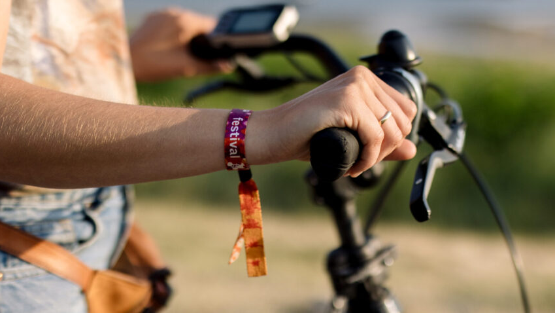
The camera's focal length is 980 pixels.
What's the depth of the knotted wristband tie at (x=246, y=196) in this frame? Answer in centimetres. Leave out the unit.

67

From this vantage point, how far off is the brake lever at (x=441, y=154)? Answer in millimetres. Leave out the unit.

742

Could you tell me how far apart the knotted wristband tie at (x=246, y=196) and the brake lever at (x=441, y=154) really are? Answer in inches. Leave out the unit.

7

